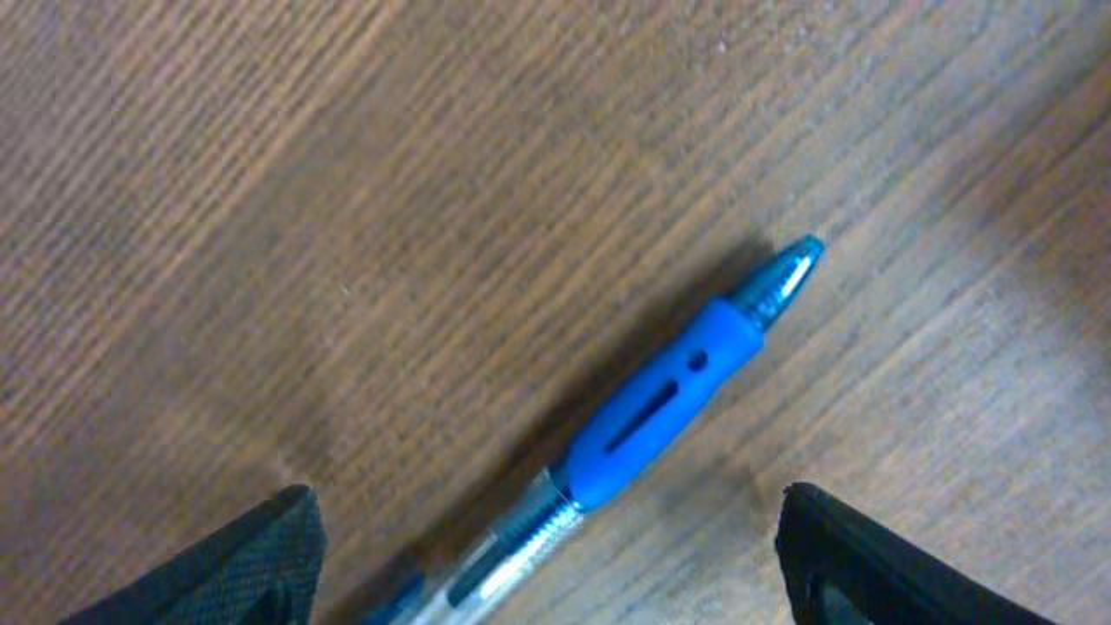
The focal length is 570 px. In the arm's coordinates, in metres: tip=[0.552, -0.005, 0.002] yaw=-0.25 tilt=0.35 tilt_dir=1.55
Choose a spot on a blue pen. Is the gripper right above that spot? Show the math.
Blue pen: pixel (665, 393)
Spot straight below the gripper: (550, 513)
Offset right in the image ≈ 0.018 m
Offset up in the image ≈ 0.021 m
Image right, in the arm's axes = (cos(yaw), sin(yaw)) = (cos(-0.25), sin(-0.25)) = (0.969, -0.247)
Image up, in the arm's axes = (-sin(yaw), cos(yaw)) = (0.247, 0.969)
Move = offset right * image right + offset up * image up = 0.018 * (0.969, -0.247) + 0.021 * (0.247, 0.969) = (0.023, 0.016) m
Target = tip + move = (0.552, -0.005) + (0.023, 0.016) = (0.575, 0.011) m
Length of the move = sqrt(0.023^2 + 0.016^2) = 0.028 m
Lined up (within 0.02 m)? 0.028 >= 0.02, so no
